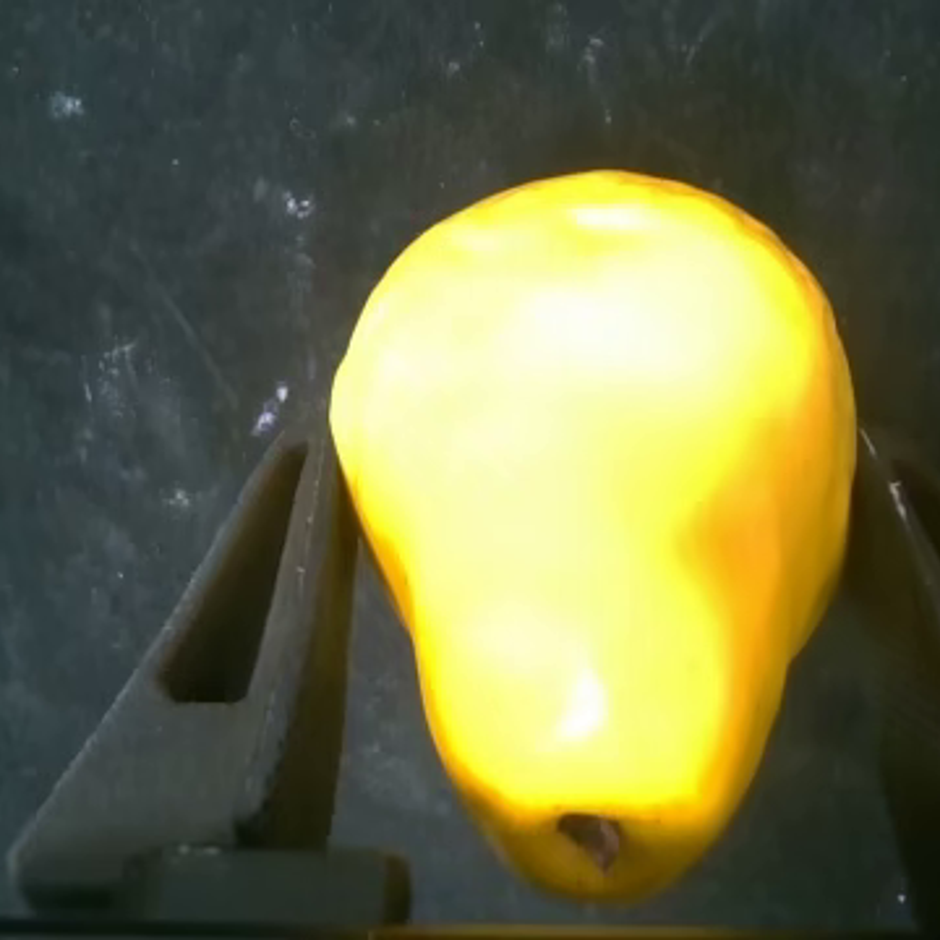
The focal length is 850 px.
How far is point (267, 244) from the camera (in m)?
0.14
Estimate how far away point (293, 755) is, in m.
0.09
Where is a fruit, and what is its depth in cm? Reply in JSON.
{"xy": [596, 400], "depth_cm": 9.1}
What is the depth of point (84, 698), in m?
0.18
